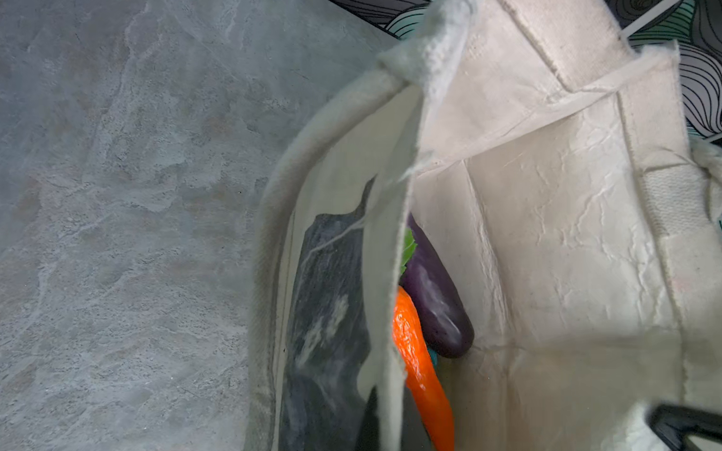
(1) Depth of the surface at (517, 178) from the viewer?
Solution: 9.9 inches.
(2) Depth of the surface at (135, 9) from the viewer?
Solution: 14.0 inches.
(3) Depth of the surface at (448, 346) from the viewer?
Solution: 11.6 inches.
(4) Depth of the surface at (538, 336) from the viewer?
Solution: 10.2 inches.
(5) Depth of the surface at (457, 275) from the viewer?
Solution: 12.4 inches.
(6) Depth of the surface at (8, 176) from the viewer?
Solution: 11.2 inches.
